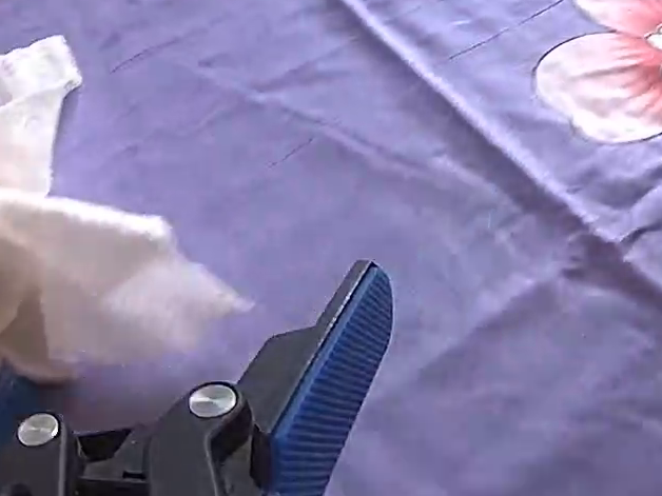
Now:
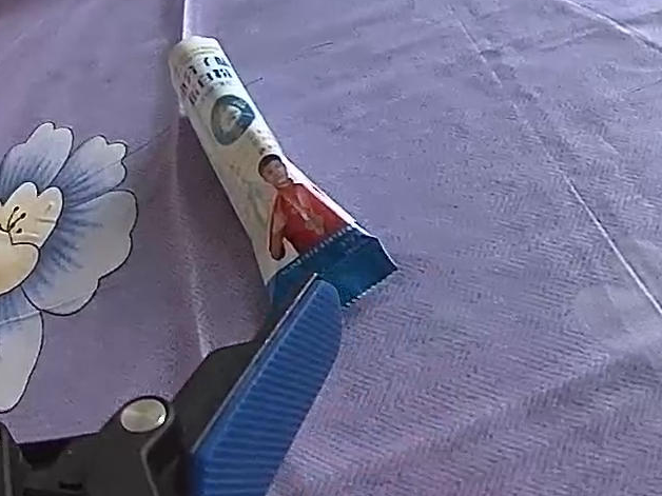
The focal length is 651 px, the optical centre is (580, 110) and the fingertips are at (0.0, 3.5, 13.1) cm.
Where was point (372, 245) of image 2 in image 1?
[17, 389]
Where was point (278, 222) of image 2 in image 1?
out of view
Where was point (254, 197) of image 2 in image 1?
out of view
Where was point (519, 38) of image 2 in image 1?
[159, 128]
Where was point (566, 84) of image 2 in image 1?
[195, 177]
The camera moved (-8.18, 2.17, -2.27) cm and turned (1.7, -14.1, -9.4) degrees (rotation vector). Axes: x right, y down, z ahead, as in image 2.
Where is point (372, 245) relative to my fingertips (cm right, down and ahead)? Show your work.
Same point in image 1: (17, 389)
Lens distortion: too large to triangulate
Depth ~ 18.3 cm
Right of the camera ~ -6.2 cm
Down from the camera ~ 4.0 cm
Offset = (right, down, depth) - fingertips = (-6.2, 4.0, 18.3) - (0.0, 3.5, 13.1) = (-6.2, 0.5, 5.2) cm
Between the fingers? no
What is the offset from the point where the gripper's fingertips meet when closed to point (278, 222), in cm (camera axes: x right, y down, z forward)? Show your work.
Same point in image 1: out of view, so can't triangulate
Depth ~ 18.0 cm
Right of the camera ~ -9.1 cm
Down from the camera ~ 3.4 cm
Offset = (right, down, depth) - fingertips = (-9.1, 3.4, 18.0) - (0.0, 3.5, 13.1) = (-9.1, -0.1, 4.9) cm
Between the fingers? no
